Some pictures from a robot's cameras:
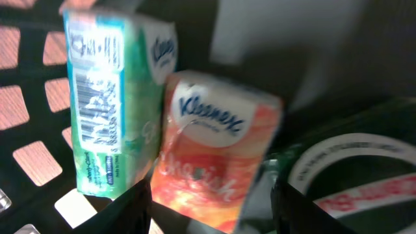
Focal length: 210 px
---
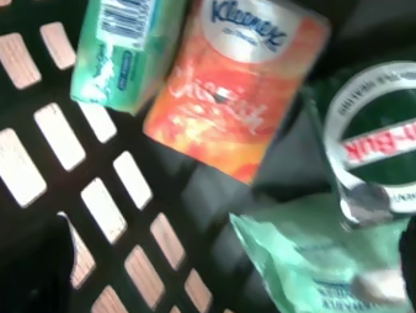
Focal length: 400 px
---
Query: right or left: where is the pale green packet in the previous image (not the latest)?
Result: Left
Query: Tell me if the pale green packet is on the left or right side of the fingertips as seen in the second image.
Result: Right
